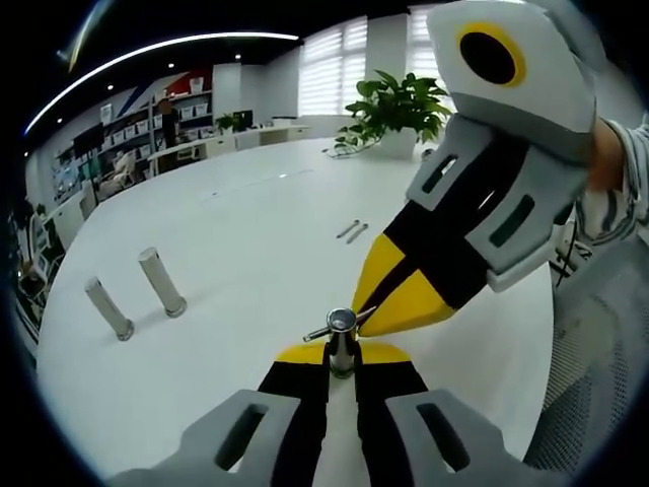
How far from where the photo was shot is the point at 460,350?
13.8 cm

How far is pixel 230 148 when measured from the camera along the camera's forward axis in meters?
2.34

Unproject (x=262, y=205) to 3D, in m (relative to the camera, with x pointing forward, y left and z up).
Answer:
(0.341, 0.128, 0.071)

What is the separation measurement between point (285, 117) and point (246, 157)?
10.783ft

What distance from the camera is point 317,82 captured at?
292.9cm

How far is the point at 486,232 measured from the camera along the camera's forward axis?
6.9 cm

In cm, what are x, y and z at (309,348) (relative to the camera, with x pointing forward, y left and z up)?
(9.2, 1.3, -4.7)

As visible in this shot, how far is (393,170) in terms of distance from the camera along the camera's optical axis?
0.57m

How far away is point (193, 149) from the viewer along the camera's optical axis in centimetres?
318.7

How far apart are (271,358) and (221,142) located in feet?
9.58

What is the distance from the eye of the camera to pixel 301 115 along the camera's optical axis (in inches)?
137.93

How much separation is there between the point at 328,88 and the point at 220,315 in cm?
381.5

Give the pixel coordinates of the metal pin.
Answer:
(318, 334)

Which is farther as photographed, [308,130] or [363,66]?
[308,130]

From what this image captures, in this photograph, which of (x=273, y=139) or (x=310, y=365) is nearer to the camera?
(x=310, y=365)

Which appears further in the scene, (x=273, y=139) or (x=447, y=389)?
(x=273, y=139)

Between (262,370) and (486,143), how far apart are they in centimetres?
18.5

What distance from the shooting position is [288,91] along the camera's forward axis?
138.24 inches
